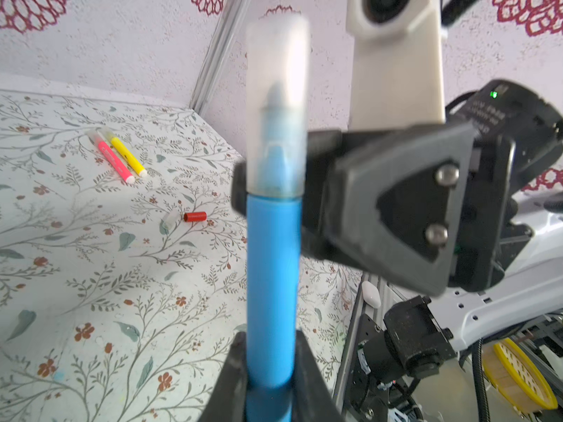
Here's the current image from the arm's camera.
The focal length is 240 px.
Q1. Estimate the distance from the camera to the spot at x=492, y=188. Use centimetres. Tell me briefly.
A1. 10.6 cm, roughly.

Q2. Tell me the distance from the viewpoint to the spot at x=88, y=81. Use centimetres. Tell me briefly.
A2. The spot at x=88, y=81 sits about 51.8 cm away.

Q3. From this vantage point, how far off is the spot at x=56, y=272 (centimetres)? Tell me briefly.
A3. Maybe 25.7 cm.

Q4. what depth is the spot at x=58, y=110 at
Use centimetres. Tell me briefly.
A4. 42.6 cm, roughly.

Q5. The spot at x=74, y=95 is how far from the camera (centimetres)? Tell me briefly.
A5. Roughly 49.3 cm from the viewpoint.

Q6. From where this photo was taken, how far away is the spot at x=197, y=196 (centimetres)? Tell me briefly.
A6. The depth is 48.4 cm.

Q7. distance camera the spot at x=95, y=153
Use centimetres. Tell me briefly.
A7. It's roughly 40.6 cm from the lens.

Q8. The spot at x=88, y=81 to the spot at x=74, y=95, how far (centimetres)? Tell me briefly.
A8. approx 5.0 cm

